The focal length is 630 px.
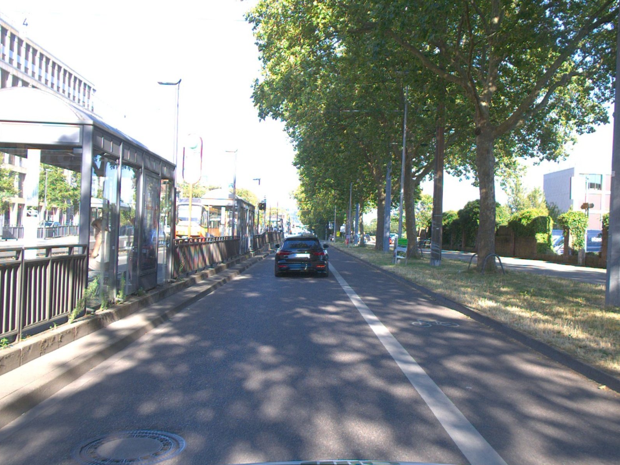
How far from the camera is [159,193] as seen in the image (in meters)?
12.7

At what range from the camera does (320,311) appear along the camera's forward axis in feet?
39.9

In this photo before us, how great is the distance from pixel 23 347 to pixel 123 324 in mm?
2863

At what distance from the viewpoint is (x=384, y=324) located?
410 inches

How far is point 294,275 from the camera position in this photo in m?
22.2

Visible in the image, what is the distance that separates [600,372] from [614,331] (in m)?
3.04

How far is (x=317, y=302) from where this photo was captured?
44.4ft

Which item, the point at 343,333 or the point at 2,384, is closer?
the point at 2,384

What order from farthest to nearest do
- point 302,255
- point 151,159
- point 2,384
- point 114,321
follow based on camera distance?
point 302,255, point 151,159, point 114,321, point 2,384

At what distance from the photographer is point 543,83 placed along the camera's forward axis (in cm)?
2114

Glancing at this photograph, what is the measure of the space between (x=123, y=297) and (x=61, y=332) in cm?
277

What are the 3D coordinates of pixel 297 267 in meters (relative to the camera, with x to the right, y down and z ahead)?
(-0.41, 1.09, 20.36)

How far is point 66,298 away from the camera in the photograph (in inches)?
308

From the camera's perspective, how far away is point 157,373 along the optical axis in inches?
266

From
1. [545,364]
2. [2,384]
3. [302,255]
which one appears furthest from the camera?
[302,255]

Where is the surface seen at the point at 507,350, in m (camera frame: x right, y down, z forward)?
(2.60, 1.48, 8.19)

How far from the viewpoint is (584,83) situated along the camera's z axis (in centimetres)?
2792

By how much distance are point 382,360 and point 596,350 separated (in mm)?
2653

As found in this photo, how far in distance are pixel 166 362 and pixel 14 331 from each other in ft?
5.52

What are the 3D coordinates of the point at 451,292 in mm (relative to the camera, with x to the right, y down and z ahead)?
(3284, 1321, 14499)

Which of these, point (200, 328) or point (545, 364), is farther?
point (200, 328)

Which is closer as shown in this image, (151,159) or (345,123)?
(151,159)

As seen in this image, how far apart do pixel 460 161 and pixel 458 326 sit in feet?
138
